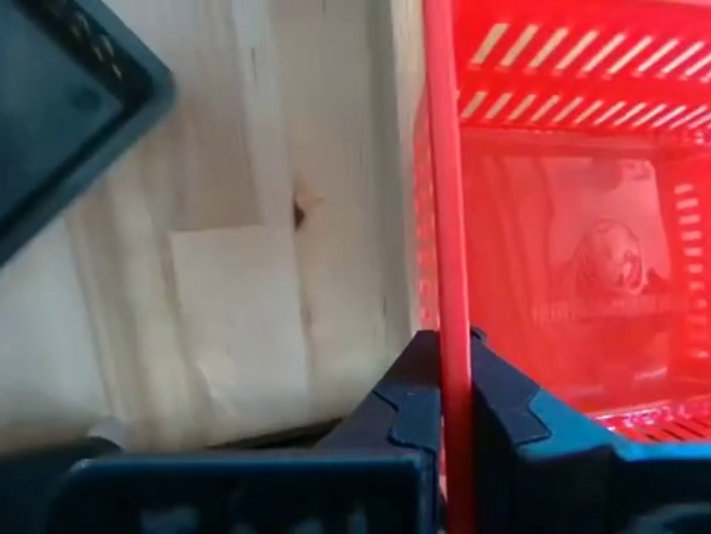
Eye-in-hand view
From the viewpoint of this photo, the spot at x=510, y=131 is one hundred eighty-eight millimetres away.
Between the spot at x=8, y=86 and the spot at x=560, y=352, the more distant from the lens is the spot at x=560, y=352.
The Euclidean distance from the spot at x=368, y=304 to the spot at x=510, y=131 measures ninety-four millimetres.
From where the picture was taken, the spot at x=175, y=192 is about one hundred eighty-four millimetres away.
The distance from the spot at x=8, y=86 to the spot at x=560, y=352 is two hundred twenty-two millimetres.
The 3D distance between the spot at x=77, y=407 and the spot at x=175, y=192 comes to ninety-one millimetres.
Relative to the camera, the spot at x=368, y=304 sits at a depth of two hundred thirteen millimetres.
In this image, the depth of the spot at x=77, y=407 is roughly one hundred ninety-four millimetres.
